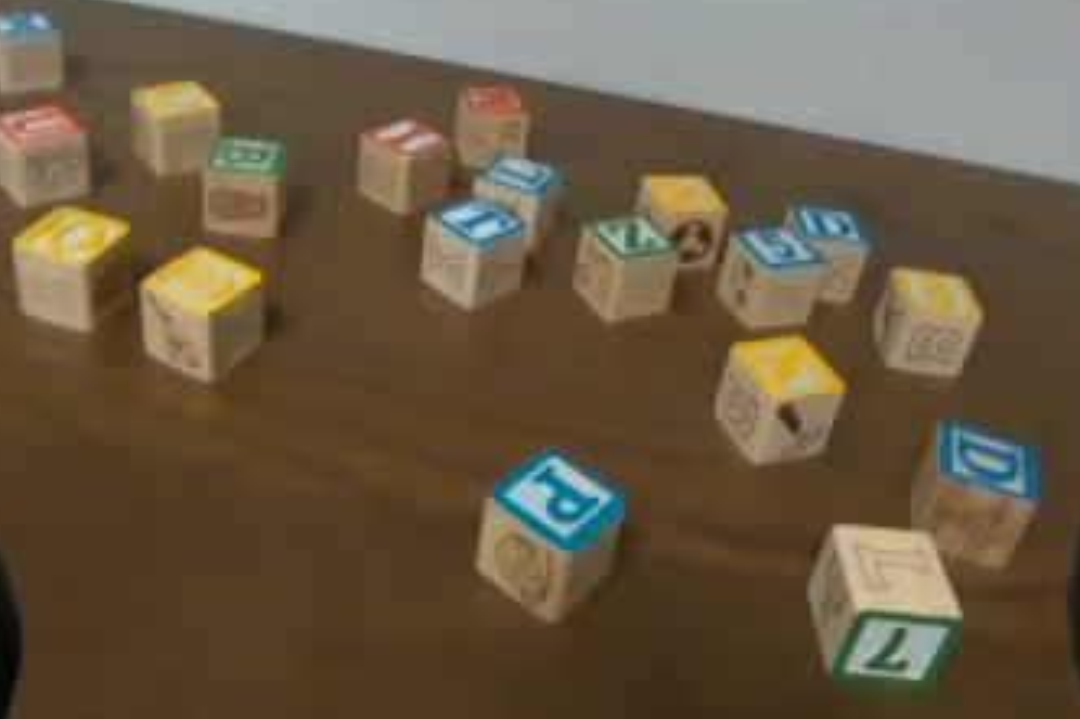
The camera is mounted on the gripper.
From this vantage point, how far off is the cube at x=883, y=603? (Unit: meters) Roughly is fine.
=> 0.28 m
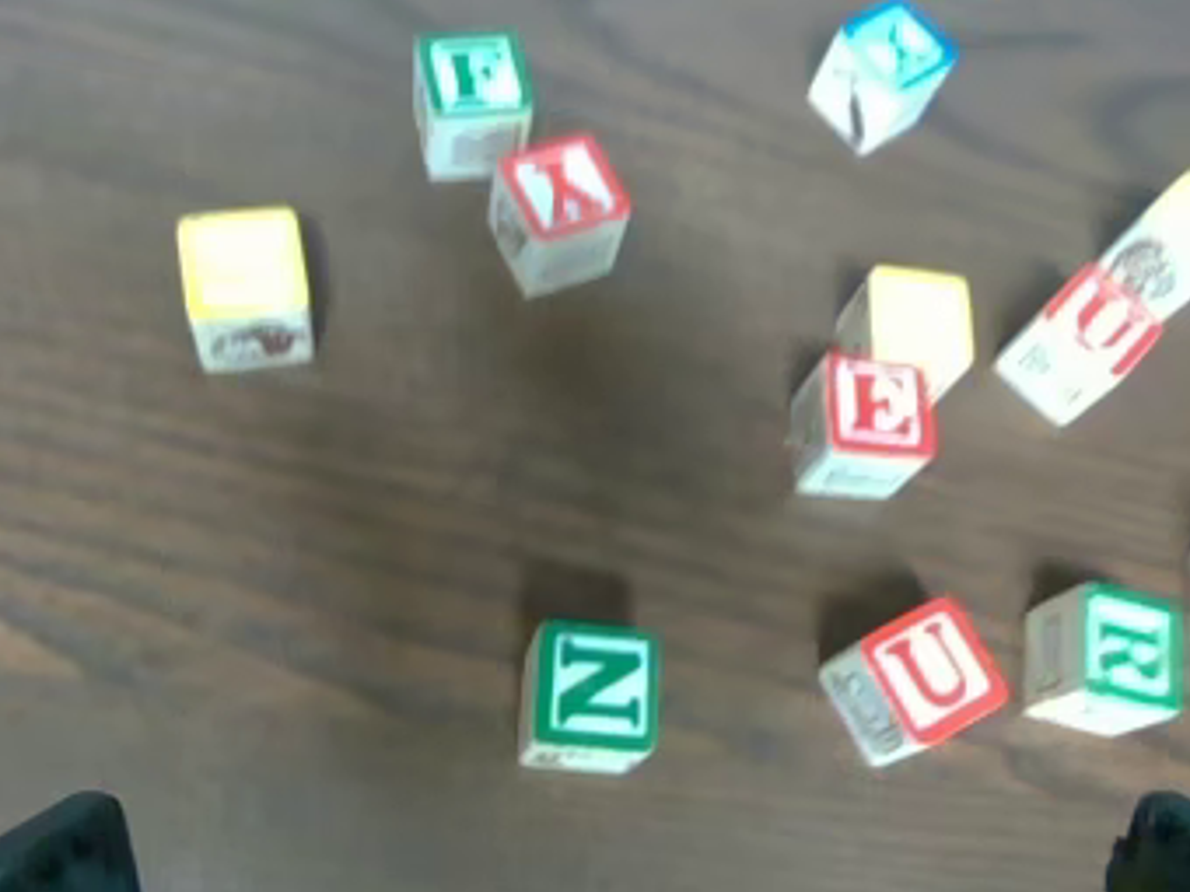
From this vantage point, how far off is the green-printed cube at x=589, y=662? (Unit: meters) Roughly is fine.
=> 0.27 m
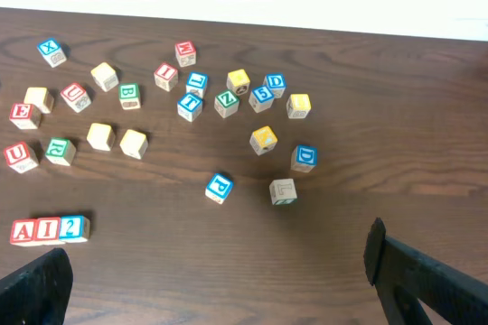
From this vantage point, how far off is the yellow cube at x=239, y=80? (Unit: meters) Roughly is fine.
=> 0.50 m
